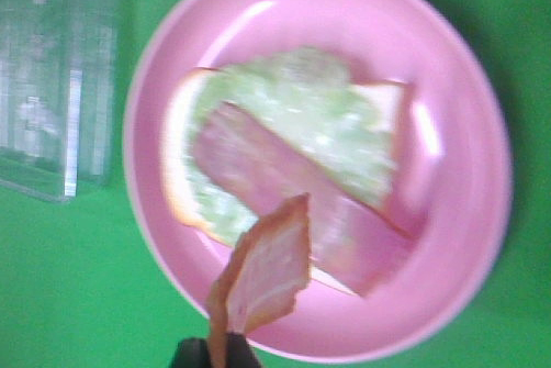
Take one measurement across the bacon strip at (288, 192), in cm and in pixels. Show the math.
True span: about 12.7 cm
Edge pixels: (204, 126), (391, 274)
Span in the image = sqrt((391 - 204)^2 + (274 - 126)^2) = 238 px
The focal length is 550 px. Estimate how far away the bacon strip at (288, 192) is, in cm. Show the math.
Distance = focal length * true span / span in the image = 550 * 12.7 / 238 = 29.3 cm
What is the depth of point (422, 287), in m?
0.287
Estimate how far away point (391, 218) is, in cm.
29.1
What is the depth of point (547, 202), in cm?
26.1
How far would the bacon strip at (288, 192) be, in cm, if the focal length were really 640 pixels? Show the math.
Distance = focal length * true span / span in the image = 640 * 12.7 / 238 = 34.2 cm
